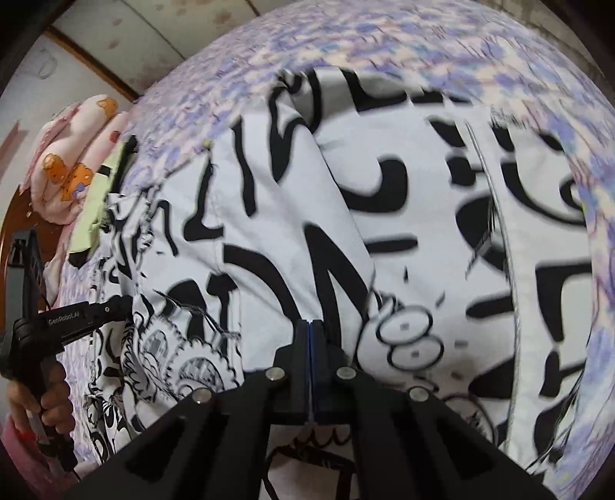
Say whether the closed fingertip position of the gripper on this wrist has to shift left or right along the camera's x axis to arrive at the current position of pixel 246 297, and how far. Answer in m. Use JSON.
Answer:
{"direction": "left", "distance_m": 0.043}

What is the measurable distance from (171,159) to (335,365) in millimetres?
365

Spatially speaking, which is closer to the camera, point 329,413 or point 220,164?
point 329,413

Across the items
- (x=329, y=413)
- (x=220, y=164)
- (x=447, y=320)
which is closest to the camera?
(x=329, y=413)

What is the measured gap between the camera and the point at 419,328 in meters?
0.114

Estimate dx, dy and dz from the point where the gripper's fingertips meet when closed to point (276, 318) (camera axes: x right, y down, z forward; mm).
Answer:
(-21, -3, 14)

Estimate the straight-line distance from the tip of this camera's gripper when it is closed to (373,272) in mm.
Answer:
48

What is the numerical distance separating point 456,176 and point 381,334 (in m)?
0.108

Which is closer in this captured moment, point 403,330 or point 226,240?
point 403,330

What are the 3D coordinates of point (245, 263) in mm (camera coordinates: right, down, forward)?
(-42, 0, 155)

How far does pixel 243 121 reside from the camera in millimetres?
169

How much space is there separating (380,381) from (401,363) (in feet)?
0.051

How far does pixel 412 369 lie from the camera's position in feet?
0.356

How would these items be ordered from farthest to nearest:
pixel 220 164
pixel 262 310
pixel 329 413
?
pixel 220 164, pixel 262 310, pixel 329 413

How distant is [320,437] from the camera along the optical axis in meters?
0.109

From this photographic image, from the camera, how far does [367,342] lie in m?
0.124

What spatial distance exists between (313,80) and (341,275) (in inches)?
6.47

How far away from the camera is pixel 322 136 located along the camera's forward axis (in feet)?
0.564

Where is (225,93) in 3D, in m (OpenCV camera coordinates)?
(-0.140, -0.286, 0.301)

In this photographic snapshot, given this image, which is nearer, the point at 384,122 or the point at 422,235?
the point at 422,235

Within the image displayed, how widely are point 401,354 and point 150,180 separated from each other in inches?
16.06

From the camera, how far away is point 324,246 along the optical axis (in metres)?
0.137

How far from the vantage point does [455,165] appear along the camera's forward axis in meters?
0.121

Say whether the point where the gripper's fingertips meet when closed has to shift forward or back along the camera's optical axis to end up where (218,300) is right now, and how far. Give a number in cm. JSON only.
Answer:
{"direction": "forward", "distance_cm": 3.0}

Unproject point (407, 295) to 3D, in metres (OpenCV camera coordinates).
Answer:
(0.055, 0.017, 0.122)

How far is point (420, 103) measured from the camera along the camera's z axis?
0.459 feet

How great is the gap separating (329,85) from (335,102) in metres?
0.017
